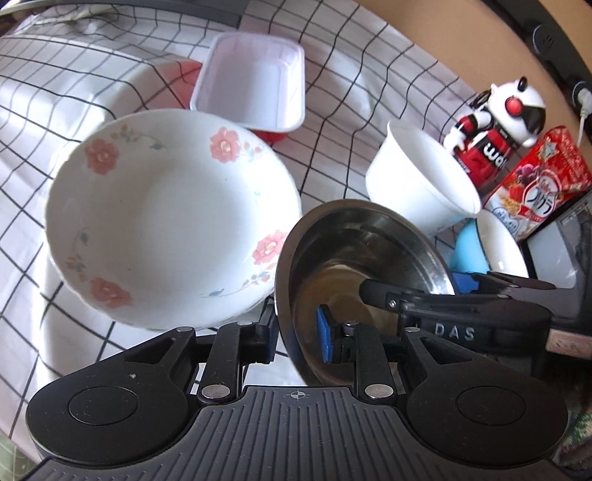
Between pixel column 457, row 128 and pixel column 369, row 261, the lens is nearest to pixel column 369, row 261.
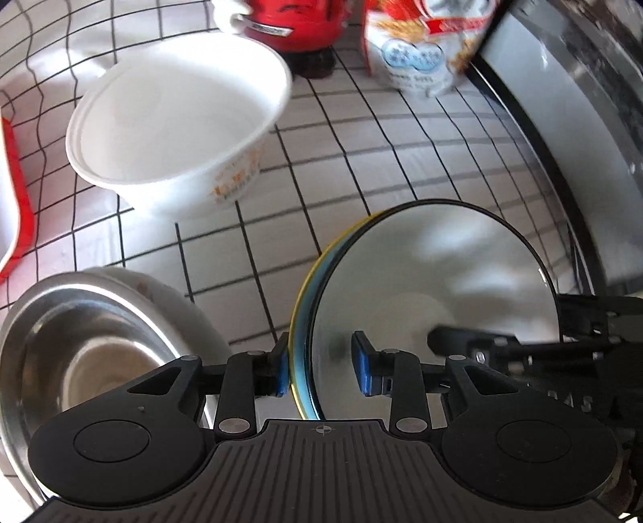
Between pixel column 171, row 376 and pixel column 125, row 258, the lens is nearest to pixel column 171, row 376.
